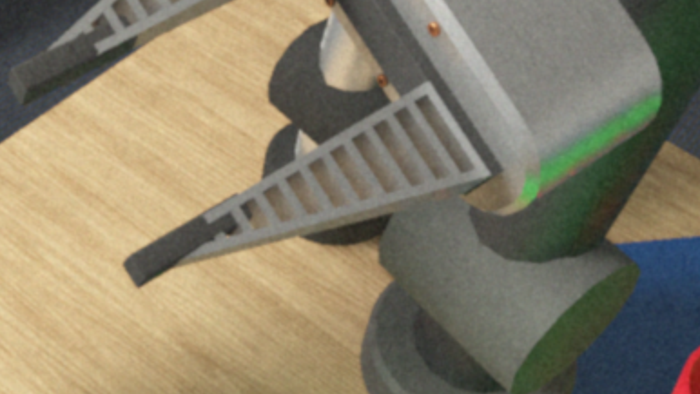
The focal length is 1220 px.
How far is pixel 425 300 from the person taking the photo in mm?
674

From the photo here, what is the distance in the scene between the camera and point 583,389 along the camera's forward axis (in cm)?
77.1

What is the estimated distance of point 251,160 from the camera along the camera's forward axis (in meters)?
0.854

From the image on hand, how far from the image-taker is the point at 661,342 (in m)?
0.807

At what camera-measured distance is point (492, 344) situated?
2.104 ft

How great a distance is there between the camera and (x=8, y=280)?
750 millimetres
